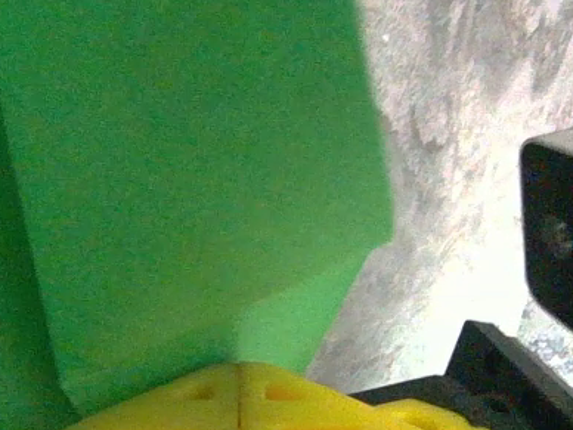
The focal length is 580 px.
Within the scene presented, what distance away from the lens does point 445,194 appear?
0.22 meters

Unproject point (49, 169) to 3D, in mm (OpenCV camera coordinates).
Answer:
(-25, -5, 59)

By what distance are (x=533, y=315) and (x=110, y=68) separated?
0.66 metres

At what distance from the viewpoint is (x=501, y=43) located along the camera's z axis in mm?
226

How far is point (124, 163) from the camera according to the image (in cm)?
6.6

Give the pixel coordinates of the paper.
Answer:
(163,105)

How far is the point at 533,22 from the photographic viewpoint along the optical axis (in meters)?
0.26

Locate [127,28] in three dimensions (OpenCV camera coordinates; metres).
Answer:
(-0.017, -0.020, 0.060)

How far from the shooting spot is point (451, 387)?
0.15 m

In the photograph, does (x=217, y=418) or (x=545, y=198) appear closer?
(x=217, y=418)

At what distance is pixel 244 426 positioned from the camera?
0.07m

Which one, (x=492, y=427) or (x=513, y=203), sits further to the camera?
(x=513, y=203)

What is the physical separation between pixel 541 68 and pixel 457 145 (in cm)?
12.9

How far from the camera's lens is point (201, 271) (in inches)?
3.04

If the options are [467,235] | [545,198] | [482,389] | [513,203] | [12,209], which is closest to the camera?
[12,209]

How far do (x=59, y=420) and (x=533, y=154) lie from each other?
4.12 inches

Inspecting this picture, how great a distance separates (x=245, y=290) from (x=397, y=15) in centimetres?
8.5

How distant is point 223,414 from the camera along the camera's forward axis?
0.241 feet
